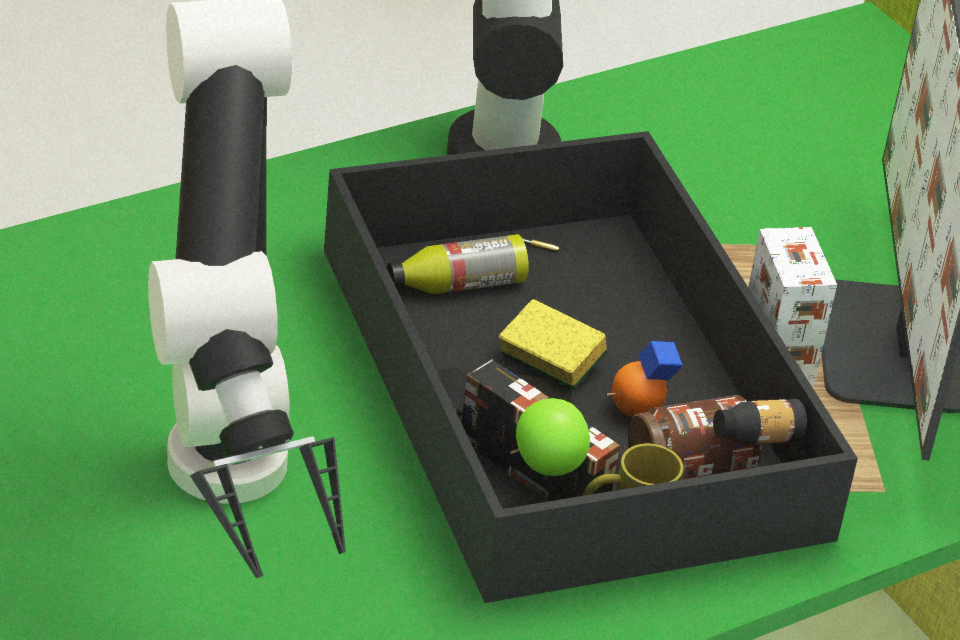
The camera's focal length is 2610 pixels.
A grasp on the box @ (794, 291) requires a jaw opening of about 8 centimetres.
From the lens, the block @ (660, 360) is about 285 centimetres away.
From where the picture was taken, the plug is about 314 centimetres away.
